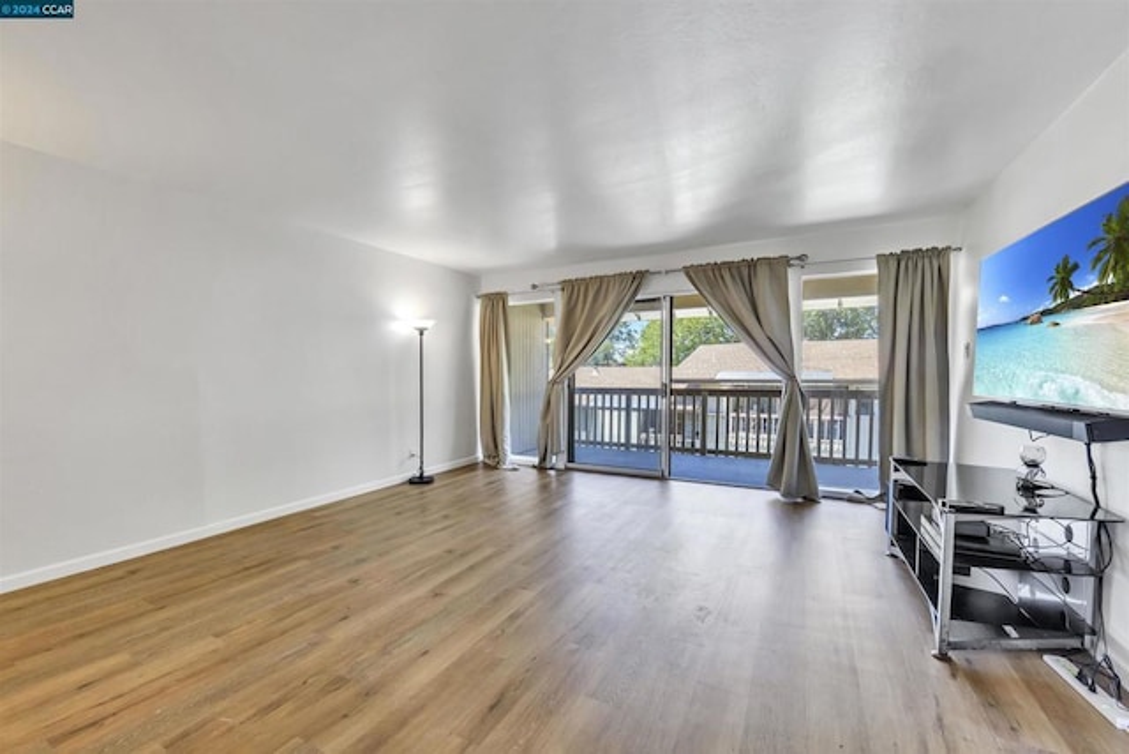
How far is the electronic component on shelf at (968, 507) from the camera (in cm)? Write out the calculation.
Endpoints: (940, 504), (1004, 510)
Actual size ≈ 25.3 cm
Apparent size = √((1004 - 940)² + (510 - 504)²) = 64 px
Focal length ≈ 460 px
Depth = focal length · actual size / apparent size = 460 · 25.3 / 64 = 181.8 cm
